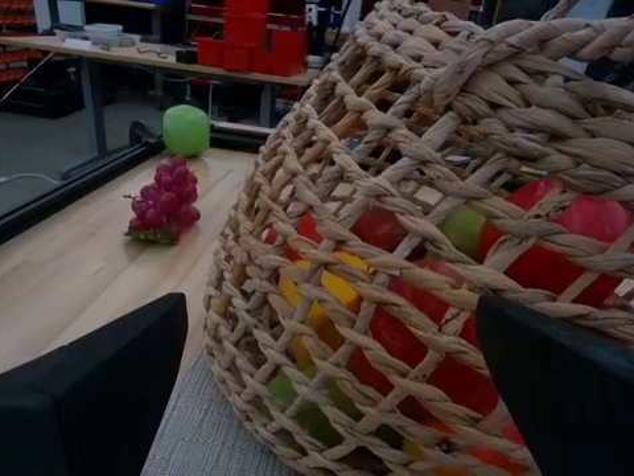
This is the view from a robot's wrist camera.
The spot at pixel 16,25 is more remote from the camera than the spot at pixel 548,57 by 3.391 meters.
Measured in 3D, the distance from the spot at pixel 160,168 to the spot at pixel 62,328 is 0.213 meters.
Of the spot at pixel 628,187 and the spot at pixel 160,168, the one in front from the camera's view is the spot at pixel 628,187.
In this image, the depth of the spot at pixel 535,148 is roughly 0.135 meters.
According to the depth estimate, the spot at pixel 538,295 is 0.131 meters from the camera.
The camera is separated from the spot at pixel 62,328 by 0.308 meters.
